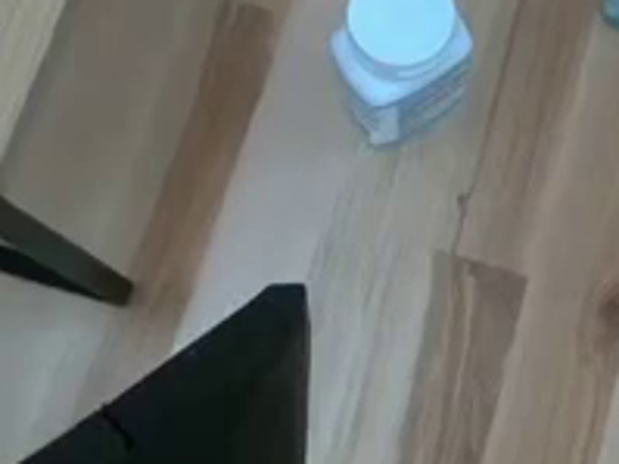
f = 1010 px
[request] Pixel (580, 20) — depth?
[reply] I'd estimate 0.438 m.
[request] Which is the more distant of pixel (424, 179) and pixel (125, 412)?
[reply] I'd go with pixel (424, 179).
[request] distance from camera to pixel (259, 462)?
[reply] 0.083 m or so.
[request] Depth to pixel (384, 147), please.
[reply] Roughly 0.433 m from the viewpoint.
